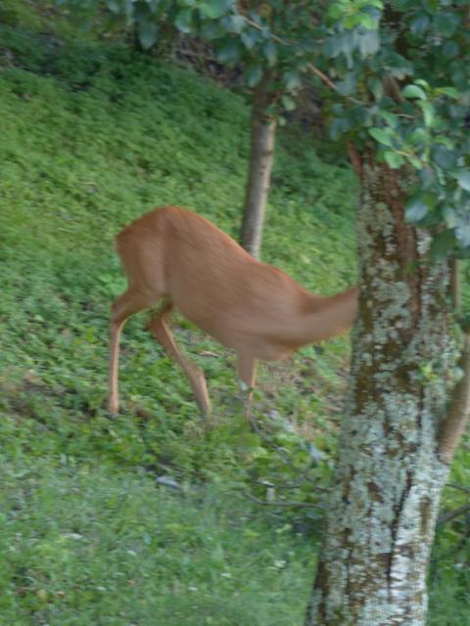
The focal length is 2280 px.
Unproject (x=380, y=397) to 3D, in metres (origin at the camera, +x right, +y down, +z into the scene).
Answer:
(0.53, 0.31, 8.32)

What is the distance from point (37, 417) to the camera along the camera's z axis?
13.3 metres

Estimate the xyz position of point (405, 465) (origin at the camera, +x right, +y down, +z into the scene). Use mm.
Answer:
(623, 556, 8312)

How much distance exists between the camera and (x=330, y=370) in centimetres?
1716

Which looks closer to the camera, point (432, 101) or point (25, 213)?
point (432, 101)

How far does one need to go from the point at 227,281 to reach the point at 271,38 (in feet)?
25.0

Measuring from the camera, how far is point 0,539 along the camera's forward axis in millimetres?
9734

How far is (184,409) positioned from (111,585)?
4878mm

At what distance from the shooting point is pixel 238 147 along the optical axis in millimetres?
23734

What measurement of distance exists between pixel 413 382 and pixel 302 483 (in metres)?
3.79

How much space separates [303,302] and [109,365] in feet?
4.59

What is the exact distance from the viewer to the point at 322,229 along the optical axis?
72.3 ft

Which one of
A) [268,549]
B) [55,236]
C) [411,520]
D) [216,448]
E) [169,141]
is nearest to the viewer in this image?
[411,520]

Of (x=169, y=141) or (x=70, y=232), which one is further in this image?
(x=169, y=141)

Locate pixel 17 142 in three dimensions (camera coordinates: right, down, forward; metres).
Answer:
(-1.90, -1.49, 19.87)

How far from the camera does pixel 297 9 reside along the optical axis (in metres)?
9.52

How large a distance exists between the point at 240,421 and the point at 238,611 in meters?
0.99

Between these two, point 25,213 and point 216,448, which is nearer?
point 216,448

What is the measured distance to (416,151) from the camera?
608 cm

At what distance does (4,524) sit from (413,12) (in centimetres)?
384

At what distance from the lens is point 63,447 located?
41.5 feet

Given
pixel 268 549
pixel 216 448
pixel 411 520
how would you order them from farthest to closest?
pixel 216 448, pixel 268 549, pixel 411 520

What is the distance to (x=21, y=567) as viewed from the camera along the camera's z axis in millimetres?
9594
